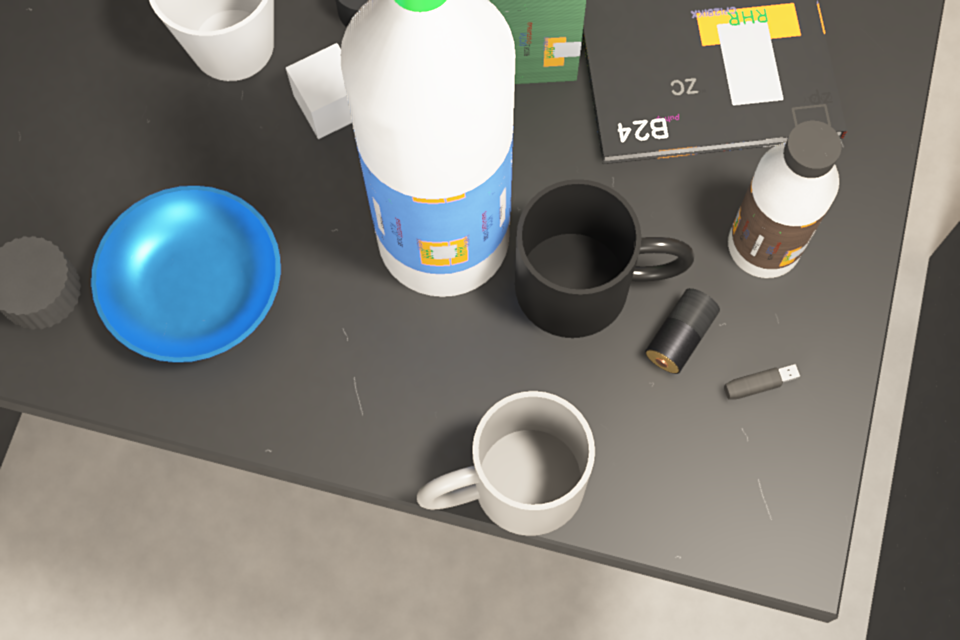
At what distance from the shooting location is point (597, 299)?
31.66 inches

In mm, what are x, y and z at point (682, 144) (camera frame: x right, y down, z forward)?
(136, -118, 900)

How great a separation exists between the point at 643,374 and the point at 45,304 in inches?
15.10

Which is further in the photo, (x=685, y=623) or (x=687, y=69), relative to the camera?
(x=685, y=623)

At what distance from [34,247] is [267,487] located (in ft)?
2.472

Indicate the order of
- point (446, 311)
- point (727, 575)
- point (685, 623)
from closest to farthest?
point (727, 575) < point (446, 311) < point (685, 623)

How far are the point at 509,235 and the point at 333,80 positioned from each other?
0.156m

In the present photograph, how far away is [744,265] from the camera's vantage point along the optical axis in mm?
877

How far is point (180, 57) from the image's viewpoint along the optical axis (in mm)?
939

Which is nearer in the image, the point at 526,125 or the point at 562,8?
the point at 562,8

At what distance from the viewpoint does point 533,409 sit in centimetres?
79.9

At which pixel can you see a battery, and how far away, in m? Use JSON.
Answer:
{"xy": [682, 330], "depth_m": 0.842}

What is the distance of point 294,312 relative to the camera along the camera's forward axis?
876 millimetres

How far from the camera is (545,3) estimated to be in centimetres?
83.5

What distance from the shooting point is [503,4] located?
0.834m

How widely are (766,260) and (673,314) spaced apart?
0.227 feet

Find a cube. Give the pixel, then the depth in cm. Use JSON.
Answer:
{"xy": [321, 90], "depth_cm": 88.7}

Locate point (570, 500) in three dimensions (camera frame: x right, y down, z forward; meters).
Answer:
(0.051, 0.102, 0.759)

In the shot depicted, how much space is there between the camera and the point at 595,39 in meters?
0.928
